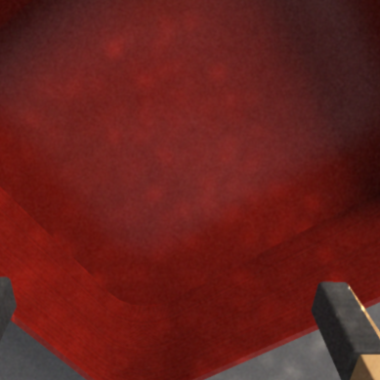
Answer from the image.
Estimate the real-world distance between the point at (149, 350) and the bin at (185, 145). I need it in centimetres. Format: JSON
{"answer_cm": 13.6}

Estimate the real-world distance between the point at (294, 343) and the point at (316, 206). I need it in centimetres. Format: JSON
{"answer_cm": 13.5}

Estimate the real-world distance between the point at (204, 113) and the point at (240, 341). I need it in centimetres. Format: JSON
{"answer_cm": 13.1}

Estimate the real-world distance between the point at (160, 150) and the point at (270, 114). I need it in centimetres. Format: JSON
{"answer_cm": 6.5}

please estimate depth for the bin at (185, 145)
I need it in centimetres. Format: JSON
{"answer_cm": 21.7}

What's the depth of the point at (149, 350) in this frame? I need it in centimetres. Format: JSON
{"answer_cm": 24.3}

